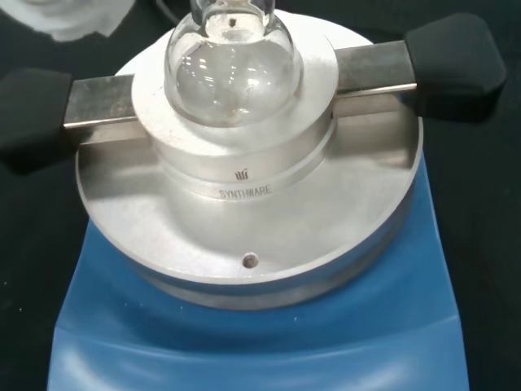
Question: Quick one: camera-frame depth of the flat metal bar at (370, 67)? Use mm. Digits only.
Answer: 186

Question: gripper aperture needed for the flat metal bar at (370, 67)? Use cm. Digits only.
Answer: 2.7

